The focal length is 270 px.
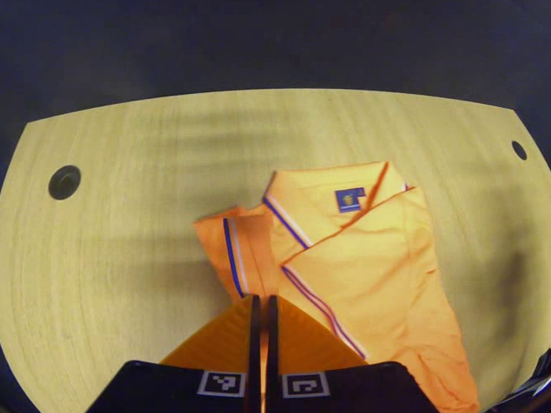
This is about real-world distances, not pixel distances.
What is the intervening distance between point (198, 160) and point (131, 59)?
18.6cm

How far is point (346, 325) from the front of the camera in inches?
9.59

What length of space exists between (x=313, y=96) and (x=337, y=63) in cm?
8.0

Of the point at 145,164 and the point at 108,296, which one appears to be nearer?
the point at 108,296

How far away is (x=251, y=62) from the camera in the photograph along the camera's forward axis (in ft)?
1.026

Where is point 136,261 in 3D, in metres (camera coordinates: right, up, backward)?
(-0.152, -0.072, -0.261)

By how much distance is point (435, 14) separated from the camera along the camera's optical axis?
19.3 cm

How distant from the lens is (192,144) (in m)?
0.333

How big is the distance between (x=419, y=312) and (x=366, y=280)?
8.7 cm

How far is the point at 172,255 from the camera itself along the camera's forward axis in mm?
269

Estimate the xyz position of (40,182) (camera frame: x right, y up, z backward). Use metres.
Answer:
(-0.351, 0.032, -0.281)

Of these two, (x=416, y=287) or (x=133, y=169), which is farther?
(x=133, y=169)

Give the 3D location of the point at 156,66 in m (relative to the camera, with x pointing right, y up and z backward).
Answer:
(-0.159, 0.212, -0.285)

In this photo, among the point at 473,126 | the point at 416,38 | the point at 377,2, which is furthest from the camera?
the point at 473,126

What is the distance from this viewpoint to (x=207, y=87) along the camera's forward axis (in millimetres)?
357

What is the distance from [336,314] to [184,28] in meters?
0.399

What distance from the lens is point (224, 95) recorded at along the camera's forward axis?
0.375m

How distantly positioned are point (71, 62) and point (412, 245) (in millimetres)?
515

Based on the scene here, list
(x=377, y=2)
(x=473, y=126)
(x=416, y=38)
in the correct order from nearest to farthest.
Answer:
(x=377, y=2) < (x=416, y=38) < (x=473, y=126)

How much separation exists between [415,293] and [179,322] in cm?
26.1

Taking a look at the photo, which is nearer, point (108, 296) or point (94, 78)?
point (108, 296)

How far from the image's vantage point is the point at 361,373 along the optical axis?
0.068 m

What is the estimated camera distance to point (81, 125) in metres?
0.328
